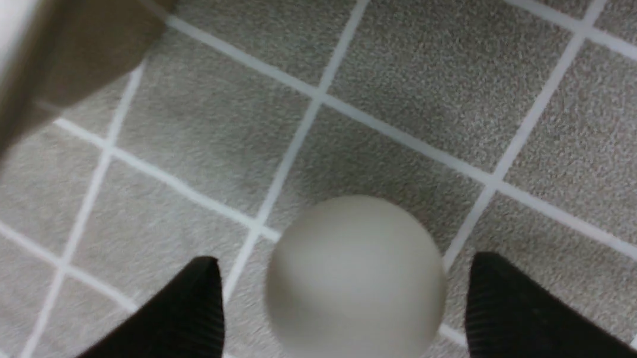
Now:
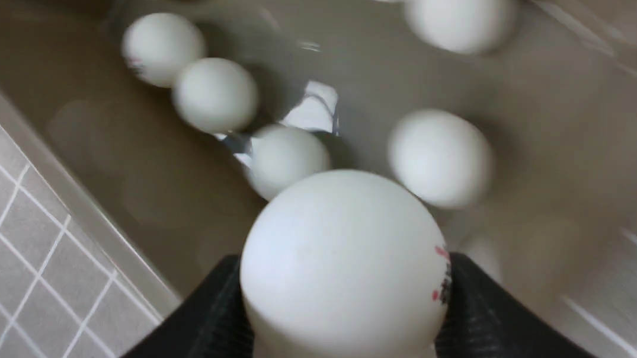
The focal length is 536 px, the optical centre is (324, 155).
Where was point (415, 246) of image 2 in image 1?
moved
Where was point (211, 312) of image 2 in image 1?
on the gripper
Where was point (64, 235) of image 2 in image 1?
out of view
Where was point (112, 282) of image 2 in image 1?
out of view
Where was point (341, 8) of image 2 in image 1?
out of view
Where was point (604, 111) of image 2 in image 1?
out of view
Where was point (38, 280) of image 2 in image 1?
out of view
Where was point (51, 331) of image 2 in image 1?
out of view
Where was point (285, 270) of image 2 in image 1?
moved
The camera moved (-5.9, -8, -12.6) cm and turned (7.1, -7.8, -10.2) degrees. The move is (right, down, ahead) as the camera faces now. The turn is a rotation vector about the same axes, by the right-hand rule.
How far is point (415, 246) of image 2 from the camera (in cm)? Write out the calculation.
In image 1: it moved, so can't triangulate
Depth by eye ≈ 9.7 cm
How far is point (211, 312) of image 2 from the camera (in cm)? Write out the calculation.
In image 1: it moves with the camera, so can't triangulate
Depth by eye ≈ 9.0 cm
